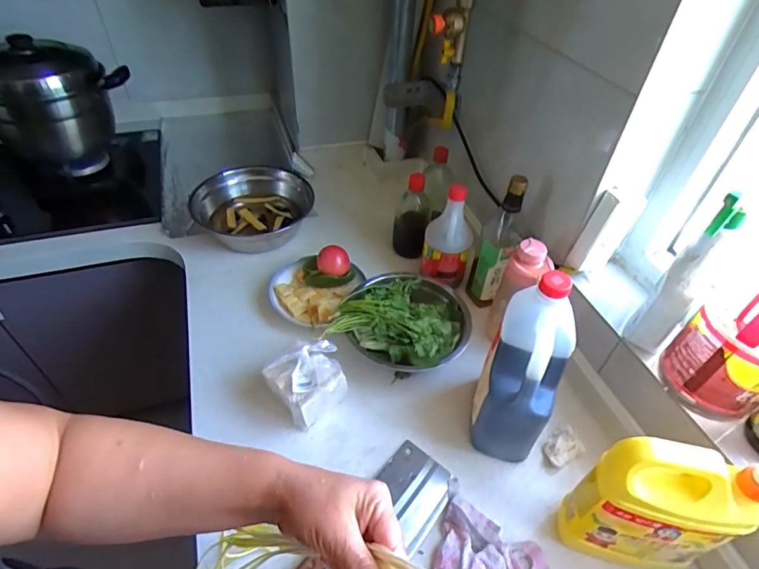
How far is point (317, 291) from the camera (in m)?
0.766
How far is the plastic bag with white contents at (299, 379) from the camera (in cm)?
64.1
